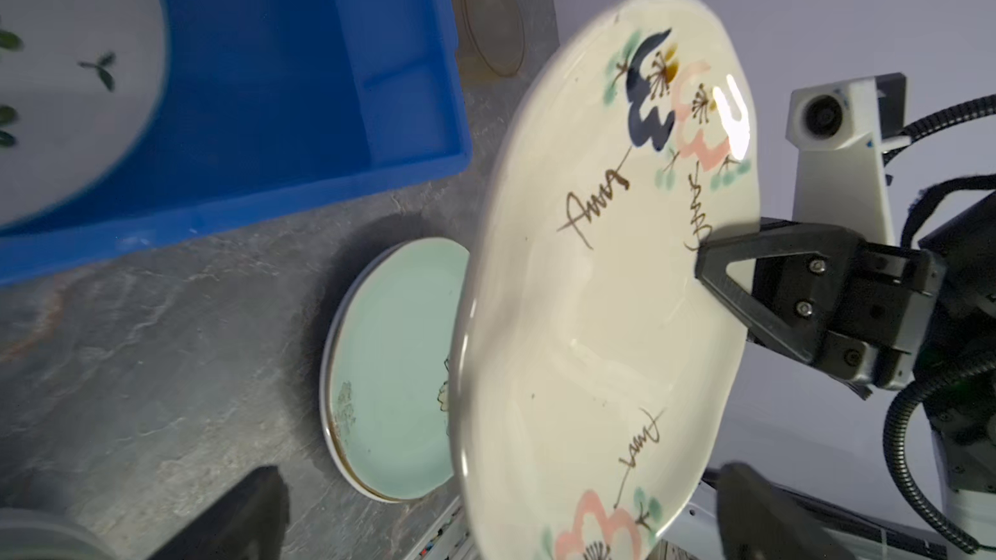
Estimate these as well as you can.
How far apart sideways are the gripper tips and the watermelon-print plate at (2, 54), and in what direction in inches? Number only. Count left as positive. +8.2
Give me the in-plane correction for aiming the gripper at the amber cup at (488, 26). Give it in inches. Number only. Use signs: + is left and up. [-0.1, +3.1]
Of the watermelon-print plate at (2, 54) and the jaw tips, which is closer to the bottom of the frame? the jaw tips
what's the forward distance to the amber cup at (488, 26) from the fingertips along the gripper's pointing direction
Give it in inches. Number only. 12.6
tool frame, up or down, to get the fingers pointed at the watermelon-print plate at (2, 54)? up
